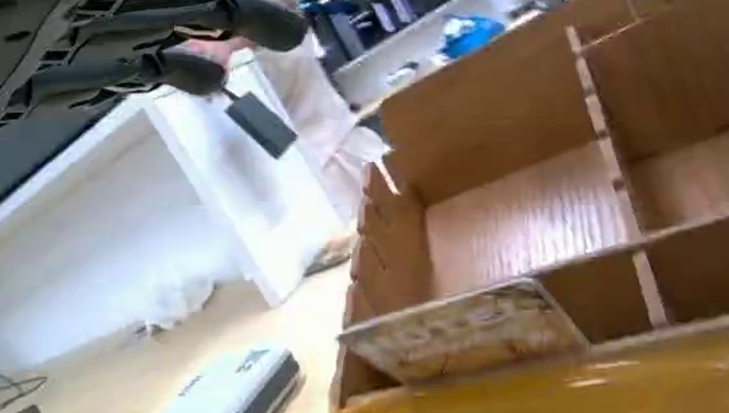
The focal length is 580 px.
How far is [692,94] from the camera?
0.768ft

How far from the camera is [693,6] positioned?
22.3cm

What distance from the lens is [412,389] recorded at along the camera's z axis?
0.556 ft

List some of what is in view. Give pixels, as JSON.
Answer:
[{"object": "box", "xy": [657, 370]}, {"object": "worn card", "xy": [461, 329]}]

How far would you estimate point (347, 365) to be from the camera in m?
0.192

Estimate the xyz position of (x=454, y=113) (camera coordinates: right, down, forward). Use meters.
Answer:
(0.042, -0.044, 0.285)

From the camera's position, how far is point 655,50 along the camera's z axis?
231mm

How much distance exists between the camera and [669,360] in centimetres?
14.4

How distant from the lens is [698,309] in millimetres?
171

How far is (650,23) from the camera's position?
228 mm

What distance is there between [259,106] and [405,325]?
1.413 feet

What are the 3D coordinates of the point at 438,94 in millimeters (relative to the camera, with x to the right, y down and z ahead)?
(34, -52, 284)
